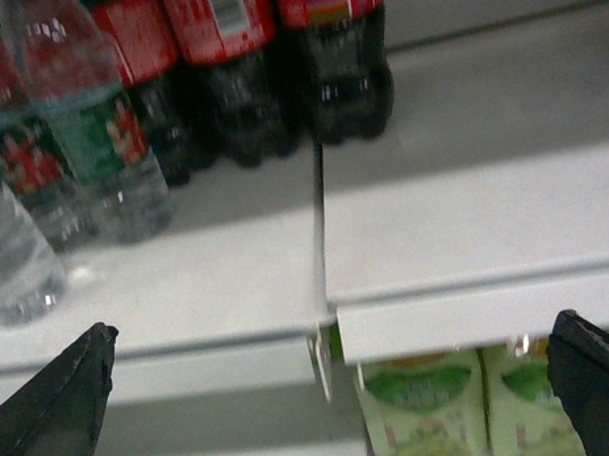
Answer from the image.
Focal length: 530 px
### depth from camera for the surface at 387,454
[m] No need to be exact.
0.46 metres

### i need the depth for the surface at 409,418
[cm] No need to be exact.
42 centimetres

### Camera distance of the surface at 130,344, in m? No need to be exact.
0.31 metres

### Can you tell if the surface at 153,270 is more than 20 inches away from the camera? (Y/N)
N

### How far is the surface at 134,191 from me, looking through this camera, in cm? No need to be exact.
38 centimetres

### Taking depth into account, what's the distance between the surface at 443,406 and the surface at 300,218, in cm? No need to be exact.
19 centimetres

